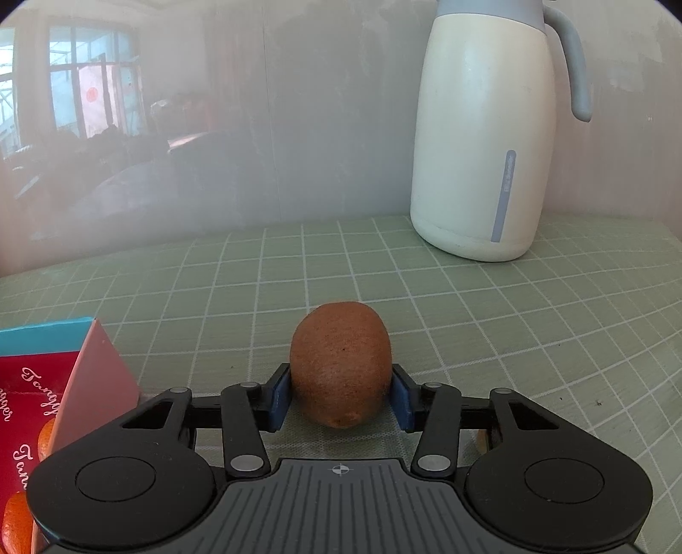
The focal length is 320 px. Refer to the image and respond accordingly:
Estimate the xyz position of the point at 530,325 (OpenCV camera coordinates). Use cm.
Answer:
(12.9, 2.1, 18.9)

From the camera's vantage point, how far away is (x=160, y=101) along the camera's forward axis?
0.242 m

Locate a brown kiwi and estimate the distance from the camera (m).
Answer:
[341, 362], 0.119 m

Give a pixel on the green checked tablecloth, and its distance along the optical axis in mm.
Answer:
[512, 341], 180 mm

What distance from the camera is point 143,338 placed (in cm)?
18.7

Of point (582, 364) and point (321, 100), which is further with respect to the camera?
point (321, 100)

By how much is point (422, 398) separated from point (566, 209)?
1.374 ft

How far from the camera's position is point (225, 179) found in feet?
0.997

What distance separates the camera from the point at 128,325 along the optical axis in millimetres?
196

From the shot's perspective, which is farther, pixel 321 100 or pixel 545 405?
pixel 321 100

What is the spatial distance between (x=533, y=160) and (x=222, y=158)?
28.8cm

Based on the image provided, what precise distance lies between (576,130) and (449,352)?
37.4cm

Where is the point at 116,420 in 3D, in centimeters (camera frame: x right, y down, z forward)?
(-6.2, 3.5, 6.7)

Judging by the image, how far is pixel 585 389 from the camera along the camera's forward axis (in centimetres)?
14.3

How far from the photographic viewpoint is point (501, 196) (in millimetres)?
210

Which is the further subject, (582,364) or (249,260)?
(249,260)

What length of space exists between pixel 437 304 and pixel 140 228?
33.1 centimetres

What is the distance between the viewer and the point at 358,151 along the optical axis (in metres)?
0.305

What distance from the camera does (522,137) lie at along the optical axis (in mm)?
185
